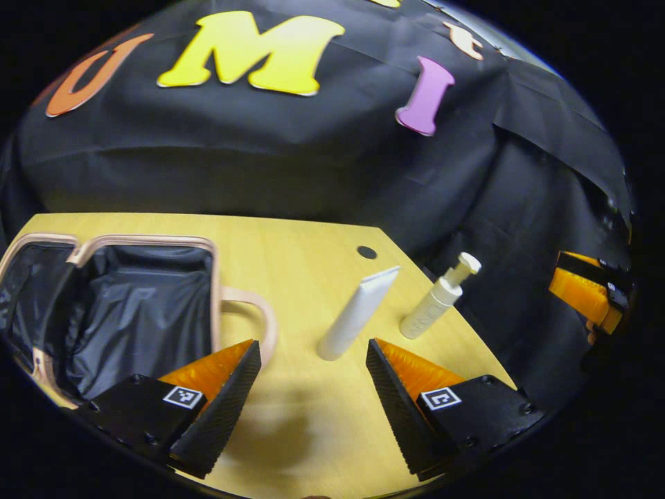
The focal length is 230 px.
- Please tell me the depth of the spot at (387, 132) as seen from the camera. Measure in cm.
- 45.4 cm
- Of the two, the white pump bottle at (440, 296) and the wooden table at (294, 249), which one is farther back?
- the wooden table
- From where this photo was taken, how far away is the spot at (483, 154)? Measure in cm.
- 54.1 cm
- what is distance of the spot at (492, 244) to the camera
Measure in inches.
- 26.2 in
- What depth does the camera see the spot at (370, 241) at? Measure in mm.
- 575 mm
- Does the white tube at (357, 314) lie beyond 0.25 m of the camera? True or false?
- false
